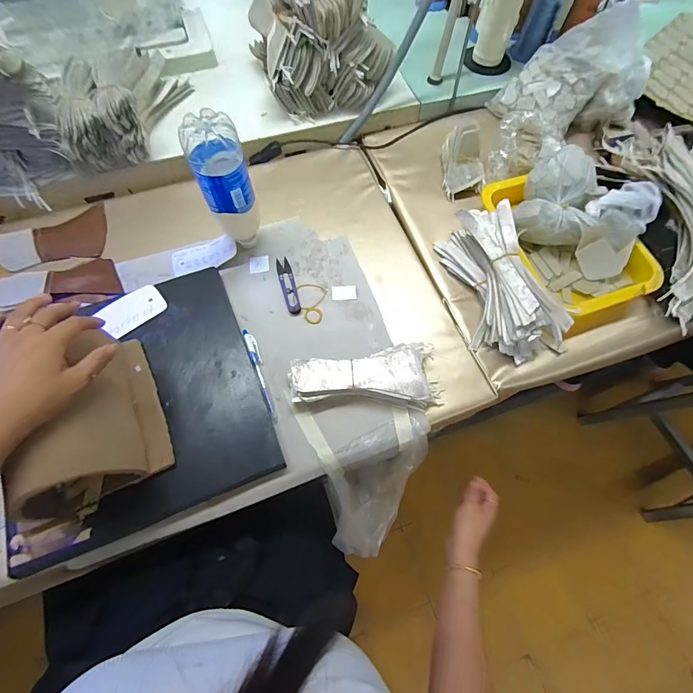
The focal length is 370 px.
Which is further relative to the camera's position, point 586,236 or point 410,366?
point 586,236

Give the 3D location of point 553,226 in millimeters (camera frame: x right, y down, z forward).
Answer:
(305, -178, 550)

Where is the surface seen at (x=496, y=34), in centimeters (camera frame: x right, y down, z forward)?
(27.6, -57.4, 68.5)

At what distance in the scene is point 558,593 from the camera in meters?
1.107

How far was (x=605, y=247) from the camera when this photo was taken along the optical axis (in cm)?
55.8

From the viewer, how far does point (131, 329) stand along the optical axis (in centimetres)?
50.6

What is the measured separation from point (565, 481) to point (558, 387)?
0.300 metres

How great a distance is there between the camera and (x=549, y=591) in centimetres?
112.0

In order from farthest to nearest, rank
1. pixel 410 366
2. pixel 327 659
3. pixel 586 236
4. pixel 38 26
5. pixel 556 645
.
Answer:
pixel 556 645, pixel 38 26, pixel 586 236, pixel 410 366, pixel 327 659

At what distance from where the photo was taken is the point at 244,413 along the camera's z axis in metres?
0.466

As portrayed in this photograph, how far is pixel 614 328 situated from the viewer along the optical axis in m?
0.561

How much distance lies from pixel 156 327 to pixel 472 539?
0.529 metres

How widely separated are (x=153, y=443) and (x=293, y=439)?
165 millimetres

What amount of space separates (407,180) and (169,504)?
613 millimetres

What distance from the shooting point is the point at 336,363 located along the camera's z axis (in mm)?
480

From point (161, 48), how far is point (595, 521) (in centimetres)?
159.4

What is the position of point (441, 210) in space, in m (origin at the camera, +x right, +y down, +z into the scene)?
(0.162, -0.230, 0.632)

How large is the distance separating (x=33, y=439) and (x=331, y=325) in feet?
1.153

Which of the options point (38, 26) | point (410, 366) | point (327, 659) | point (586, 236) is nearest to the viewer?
point (327, 659)

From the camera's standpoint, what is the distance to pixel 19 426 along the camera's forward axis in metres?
0.303

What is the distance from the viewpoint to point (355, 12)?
21.61 inches

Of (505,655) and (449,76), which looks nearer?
(449,76)
